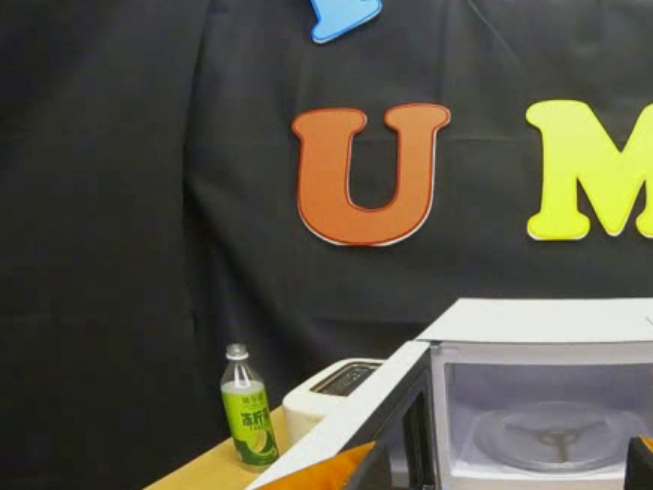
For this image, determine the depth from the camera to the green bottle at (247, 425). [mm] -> 589 millimeters
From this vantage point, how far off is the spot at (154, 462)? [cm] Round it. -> 87 centimeters
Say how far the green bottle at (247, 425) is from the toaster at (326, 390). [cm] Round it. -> 14 centimeters
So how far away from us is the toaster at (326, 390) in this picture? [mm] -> 549 millimeters
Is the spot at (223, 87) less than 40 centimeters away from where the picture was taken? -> nope
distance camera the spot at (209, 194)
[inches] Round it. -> 38 inches
